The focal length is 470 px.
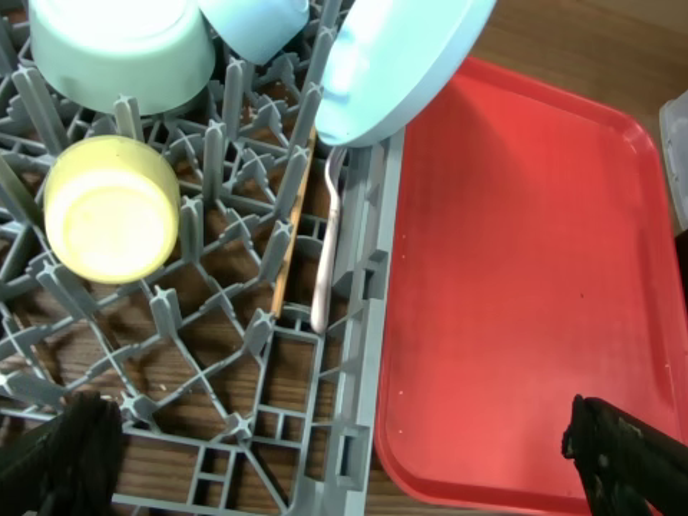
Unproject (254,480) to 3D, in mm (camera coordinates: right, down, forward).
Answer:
(-56, 138, 287)

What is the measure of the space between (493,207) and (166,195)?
300mm

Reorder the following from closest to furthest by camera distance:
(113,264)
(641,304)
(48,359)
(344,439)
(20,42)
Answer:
(113,264)
(344,439)
(48,359)
(20,42)
(641,304)

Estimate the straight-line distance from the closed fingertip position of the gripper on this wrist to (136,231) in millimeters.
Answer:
168

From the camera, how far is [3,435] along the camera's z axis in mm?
261

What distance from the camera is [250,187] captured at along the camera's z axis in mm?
356

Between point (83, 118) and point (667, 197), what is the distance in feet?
1.857

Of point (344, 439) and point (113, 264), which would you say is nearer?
point (113, 264)

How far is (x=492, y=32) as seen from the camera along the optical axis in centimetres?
52.1

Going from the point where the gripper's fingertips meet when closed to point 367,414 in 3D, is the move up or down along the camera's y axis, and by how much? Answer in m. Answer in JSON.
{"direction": "down", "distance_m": 0.044}

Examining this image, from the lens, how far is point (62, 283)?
0.744 ft

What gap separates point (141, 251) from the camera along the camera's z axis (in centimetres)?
22.6

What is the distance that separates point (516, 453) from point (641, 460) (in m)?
0.309

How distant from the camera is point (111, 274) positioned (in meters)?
0.224

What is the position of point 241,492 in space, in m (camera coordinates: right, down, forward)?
(-0.063, 0.144, 0.283)

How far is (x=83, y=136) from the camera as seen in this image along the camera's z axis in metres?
0.332

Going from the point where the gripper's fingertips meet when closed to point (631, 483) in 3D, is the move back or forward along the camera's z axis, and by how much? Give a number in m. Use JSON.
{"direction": "back", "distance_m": 0.018}

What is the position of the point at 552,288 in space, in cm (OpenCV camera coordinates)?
(18.6, 2.7, 41.2)

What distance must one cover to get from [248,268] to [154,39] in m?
0.159

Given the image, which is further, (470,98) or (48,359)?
(470,98)

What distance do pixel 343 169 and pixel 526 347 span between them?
0.692 ft

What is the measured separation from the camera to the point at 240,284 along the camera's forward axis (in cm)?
31.4

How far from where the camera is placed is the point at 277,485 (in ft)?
0.950

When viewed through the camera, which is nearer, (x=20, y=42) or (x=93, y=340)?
(x=93, y=340)

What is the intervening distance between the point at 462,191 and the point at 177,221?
27.0 centimetres

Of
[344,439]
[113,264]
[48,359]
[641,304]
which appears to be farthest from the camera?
[641,304]

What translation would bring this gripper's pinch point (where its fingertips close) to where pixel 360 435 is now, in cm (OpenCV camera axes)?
(0.8, 5.5, 13.8)
